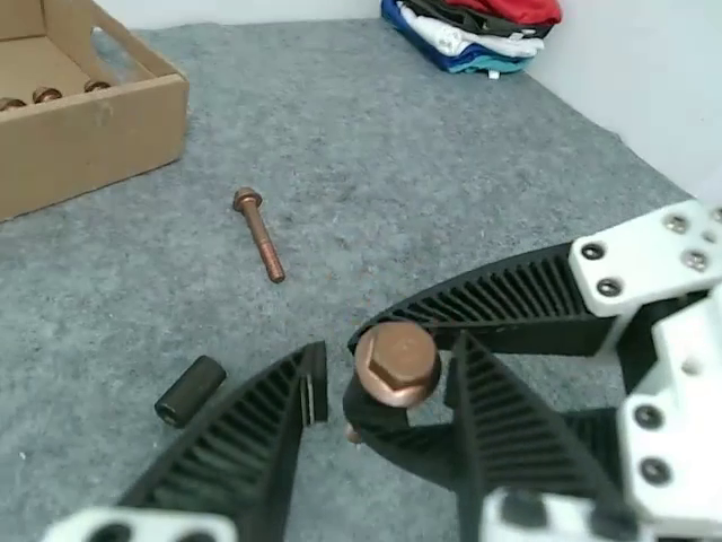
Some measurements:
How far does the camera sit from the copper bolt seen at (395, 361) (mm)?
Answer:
The camera is 124 mm from the copper bolt seen at (395, 361).
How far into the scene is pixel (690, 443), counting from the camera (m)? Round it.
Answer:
0.10 m.
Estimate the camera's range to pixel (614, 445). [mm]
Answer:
Close to 104 mm.
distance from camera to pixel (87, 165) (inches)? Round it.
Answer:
Depth: 12 in.
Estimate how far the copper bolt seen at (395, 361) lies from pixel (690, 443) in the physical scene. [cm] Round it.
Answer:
Around 6 cm.
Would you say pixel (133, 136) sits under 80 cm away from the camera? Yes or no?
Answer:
Yes.
